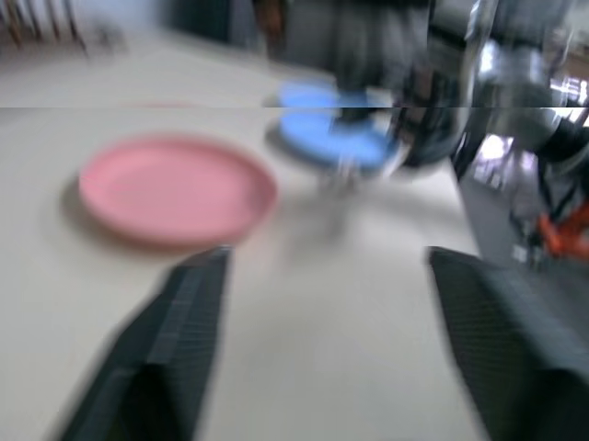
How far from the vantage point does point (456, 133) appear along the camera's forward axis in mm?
326

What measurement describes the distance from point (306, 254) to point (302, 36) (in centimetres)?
80.4

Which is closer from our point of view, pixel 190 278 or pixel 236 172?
pixel 190 278

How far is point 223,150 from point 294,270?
194mm

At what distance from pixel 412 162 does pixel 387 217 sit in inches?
3.42

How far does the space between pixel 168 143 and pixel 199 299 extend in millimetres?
384

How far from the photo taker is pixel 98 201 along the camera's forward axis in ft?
1.00

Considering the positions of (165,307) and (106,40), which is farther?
(106,40)

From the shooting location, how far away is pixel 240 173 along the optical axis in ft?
1.34

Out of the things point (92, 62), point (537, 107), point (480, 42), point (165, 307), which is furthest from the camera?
point (92, 62)

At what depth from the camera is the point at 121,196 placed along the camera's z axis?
33.2 centimetres

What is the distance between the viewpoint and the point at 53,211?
1.005ft

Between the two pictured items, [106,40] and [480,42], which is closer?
[480,42]

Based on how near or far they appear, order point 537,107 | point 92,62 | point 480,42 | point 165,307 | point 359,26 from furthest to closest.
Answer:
point 359,26 > point 92,62 > point 537,107 > point 480,42 > point 165,307

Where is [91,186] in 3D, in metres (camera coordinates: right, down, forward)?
(-0.183, -0.033, 0.322)

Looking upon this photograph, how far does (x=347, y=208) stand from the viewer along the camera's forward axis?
1.346 feet

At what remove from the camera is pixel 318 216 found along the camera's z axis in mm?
386

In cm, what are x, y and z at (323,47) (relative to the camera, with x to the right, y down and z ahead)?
(7.1, -45.9, 93.4)

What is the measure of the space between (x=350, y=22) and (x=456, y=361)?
38.36 inches

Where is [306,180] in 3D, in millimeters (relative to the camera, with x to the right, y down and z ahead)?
(13, -52, 440)

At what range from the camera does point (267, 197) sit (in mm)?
366

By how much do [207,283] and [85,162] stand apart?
1.192 ft

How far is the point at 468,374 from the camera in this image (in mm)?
76
